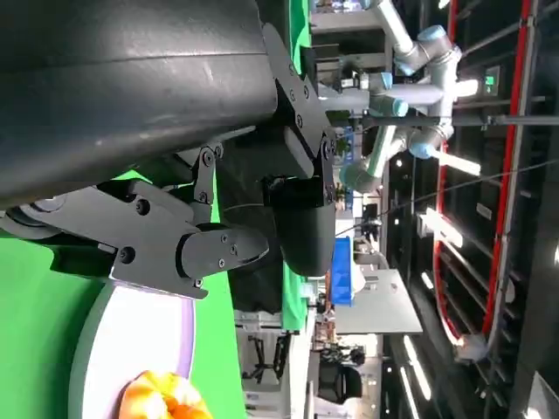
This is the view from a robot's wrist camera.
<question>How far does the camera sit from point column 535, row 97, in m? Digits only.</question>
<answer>3.60</answer>
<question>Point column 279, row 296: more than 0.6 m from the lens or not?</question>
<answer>Yep.</answer>
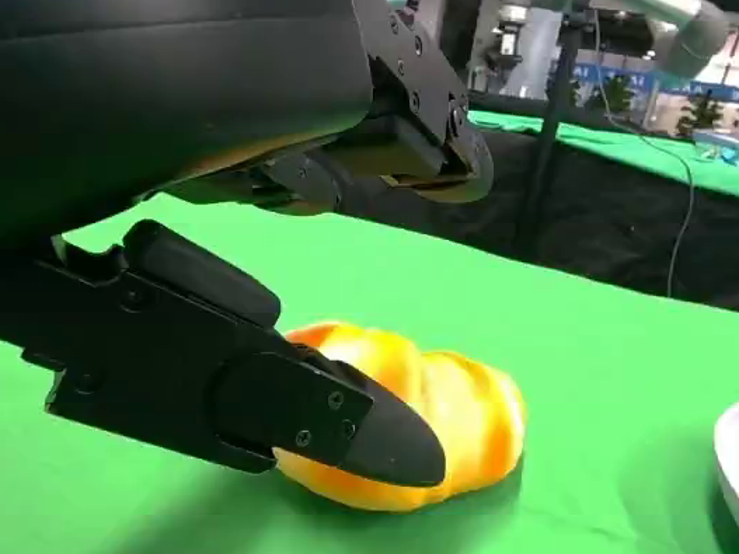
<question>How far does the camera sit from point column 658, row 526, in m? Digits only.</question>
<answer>0.20</answer>
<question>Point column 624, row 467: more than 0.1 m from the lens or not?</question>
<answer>Yep.</answer>
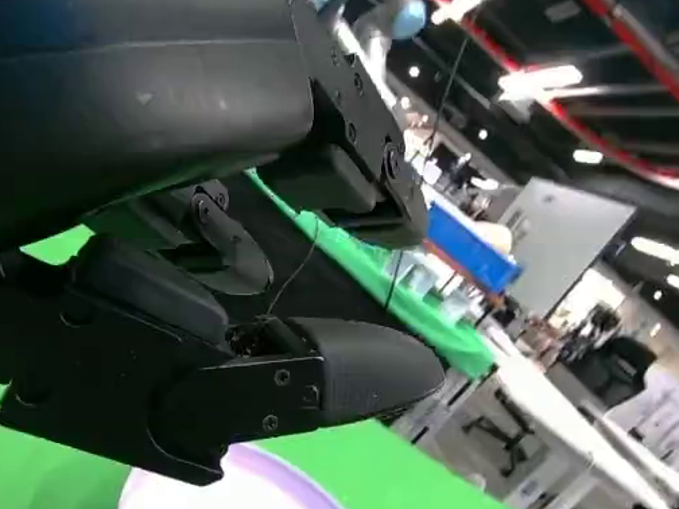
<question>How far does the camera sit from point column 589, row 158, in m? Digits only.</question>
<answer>5.81</answer>
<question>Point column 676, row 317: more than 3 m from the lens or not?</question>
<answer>Yep.</answer>
